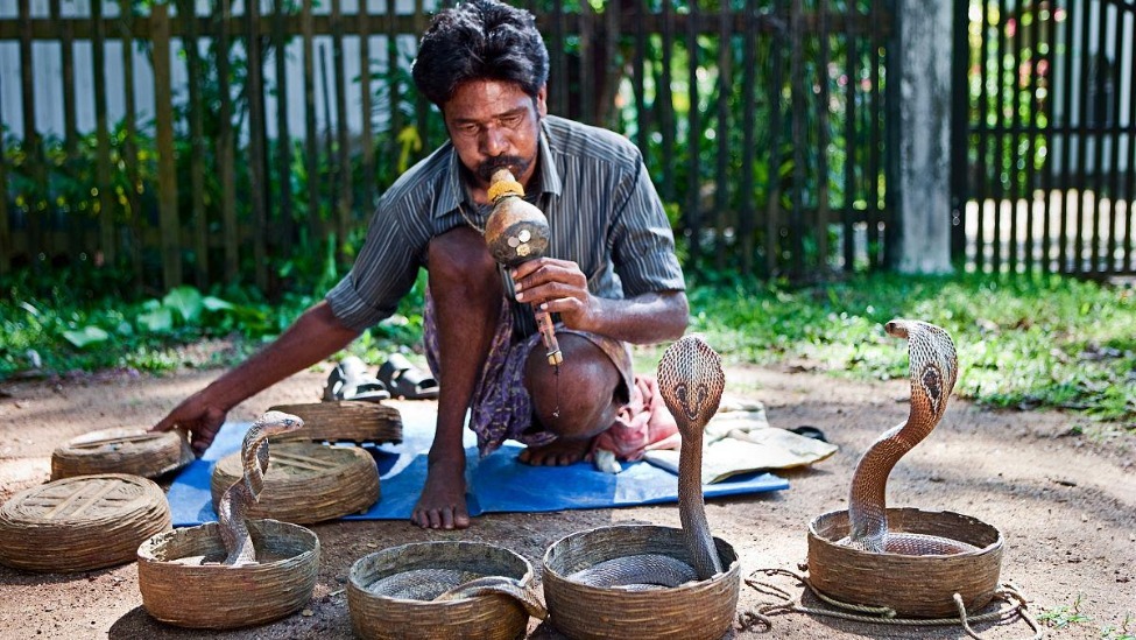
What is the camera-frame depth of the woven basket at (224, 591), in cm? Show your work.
Opposite edges: (138, 579), (320, 566)
Physical span across the line of sight ≈ 40.0 cm
Span in the image = √((320 − 138)² + (579 − 566)²) = 182 px
Focal length ≈ 1200 px
Depth = focal length × physical span ÷ span in the image = 1200 × 40.0 ÷ 182 = 263.7 cm
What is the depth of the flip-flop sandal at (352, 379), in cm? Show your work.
Opposite edges: (322, 393), (390, 393)
Physical span across the line of sight ≈ 25.8 cm
Span in the image = 390 − 322 = 68 px
Depth = focal length × physical span ÷ span in the image = 1200 × 25.8 ÷ 68 = 455.3 cm
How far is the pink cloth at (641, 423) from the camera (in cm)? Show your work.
Opposite edges: (594, 441), (679, 441)
Physical span across the line of sight ≈ 28.6 cm
Span in the image = 679 − 594 = 85 px
Depth = focal length × physical span ÷ span in the image = 1200 × 28.6 ÷ 85 = 403.8 cm
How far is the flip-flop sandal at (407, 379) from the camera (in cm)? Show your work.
Opposite edges: (382, 363), (435, 398)
Physical span across the line of sight ≈ 25.6 cm
Span in the image = √((435 − 382)² + (398 − 363)²) = 64 px
Depth = focal length × physical span ÷ span in the image = 1200 × 25.6 ÷ 64 = 480.0 cm
